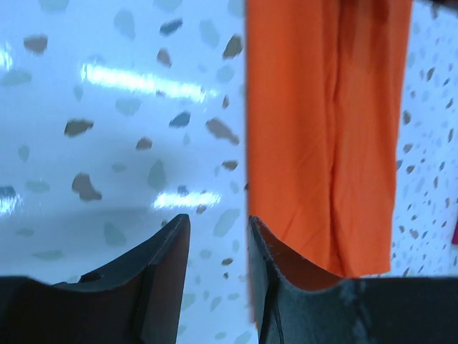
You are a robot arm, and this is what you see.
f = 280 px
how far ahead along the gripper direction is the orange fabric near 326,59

0.146 metres

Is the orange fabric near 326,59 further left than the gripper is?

no

